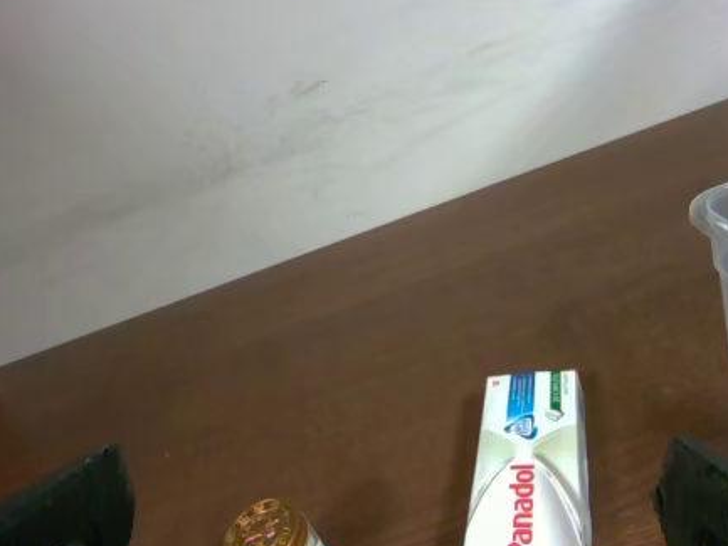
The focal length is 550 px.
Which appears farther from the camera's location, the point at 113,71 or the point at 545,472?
the point at 113,71

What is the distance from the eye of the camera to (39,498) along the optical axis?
76 mm

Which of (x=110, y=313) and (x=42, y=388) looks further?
(x=110, y=313)

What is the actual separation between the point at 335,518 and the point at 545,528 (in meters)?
0.127

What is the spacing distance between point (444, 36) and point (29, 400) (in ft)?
1.867

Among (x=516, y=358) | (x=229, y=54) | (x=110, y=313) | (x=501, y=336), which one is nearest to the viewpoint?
(x=516, y=358)

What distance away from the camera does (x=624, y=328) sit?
34.3 centimetres

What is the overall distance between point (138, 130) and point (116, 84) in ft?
0.154

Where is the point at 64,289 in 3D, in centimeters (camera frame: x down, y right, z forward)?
(2.0, -34.9, 65.9)

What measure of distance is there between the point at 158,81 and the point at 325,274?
0.256 metres

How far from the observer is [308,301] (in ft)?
1.771

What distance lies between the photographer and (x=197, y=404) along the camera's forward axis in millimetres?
459

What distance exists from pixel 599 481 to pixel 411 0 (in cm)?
46.5

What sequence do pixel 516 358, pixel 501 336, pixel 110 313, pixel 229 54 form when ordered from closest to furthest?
pixel 516 358, pixel 501 336, pixel 229 54, pixel 110 313

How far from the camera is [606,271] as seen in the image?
1.319 ft

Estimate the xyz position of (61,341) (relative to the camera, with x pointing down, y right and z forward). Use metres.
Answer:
(0.085, -0.369, 0.689)

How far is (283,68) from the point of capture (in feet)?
1.832

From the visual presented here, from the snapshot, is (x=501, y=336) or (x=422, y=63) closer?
(x=501, y=336)

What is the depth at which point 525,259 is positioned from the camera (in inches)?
18.05

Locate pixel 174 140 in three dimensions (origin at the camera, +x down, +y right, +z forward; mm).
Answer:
(-139, -198, 587)

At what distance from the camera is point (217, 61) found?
555 millimetres

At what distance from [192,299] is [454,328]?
0.363 m

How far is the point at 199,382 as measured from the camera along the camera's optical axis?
1.598 ft
